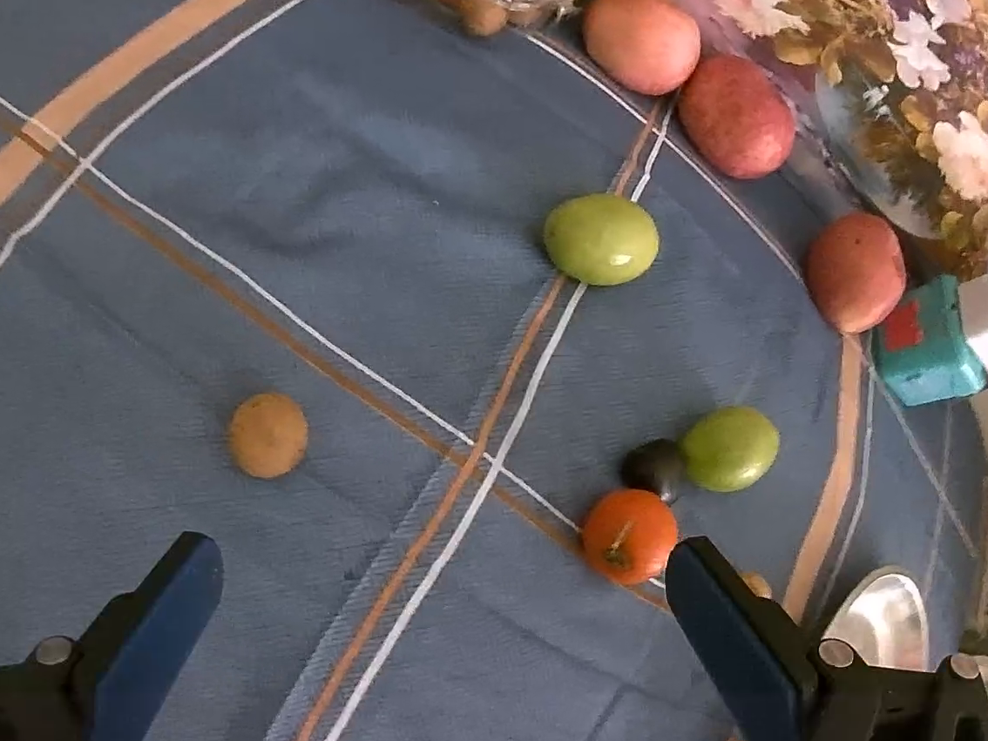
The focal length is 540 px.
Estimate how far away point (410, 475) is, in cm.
18.6
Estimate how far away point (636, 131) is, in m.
0.266
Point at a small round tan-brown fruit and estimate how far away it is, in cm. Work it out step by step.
Position in the image: (267, 433)
Edge pixels: (268, 393), (268, 478)
Size in pixels = 478 − 393 = 85 px
True size ≈ 2.6 cm
Depth = focal length × true size / size in pixels = 540 × 2.6 / 85 = 16.5 cm
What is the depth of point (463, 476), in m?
0.192
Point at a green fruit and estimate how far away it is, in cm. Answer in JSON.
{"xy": [602, 239], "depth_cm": 20.3}
